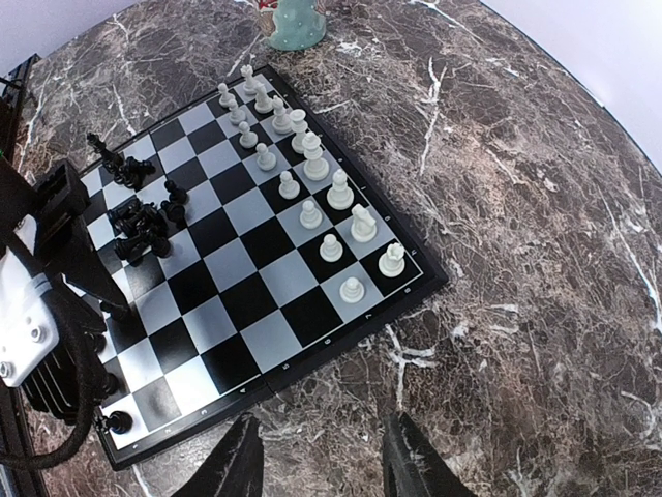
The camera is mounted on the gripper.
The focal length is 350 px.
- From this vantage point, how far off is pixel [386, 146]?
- About 30.1cm.
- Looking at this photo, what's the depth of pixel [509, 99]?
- About 31.8cm.
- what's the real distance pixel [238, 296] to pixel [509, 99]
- About 32.9cm.
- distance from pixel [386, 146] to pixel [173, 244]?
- About 19.8cm.
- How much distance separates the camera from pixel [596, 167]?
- About 28.0cm.
